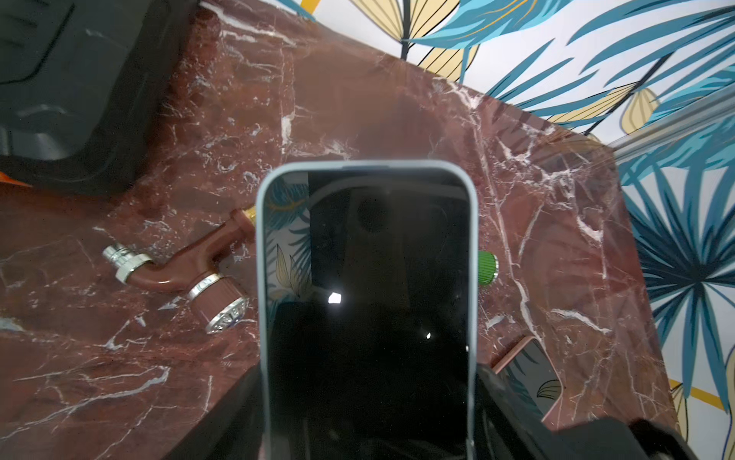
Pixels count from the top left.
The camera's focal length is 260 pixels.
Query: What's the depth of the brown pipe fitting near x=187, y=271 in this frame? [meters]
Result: 0.206 metres
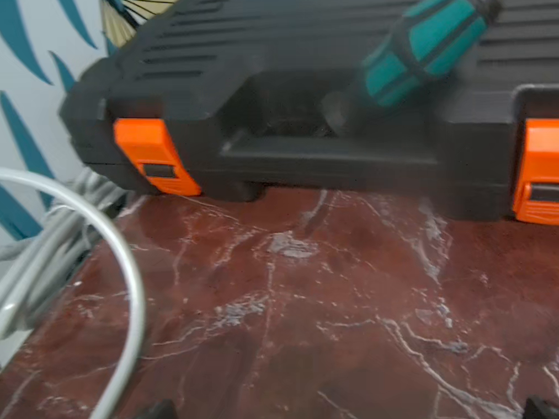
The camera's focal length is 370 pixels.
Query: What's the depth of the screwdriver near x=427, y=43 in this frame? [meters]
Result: 0.141 metres
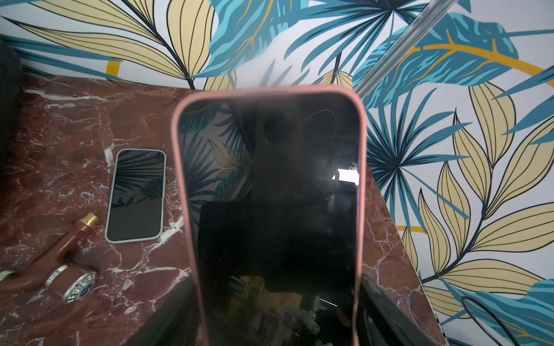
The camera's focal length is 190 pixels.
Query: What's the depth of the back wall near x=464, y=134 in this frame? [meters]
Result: 0.456 metres
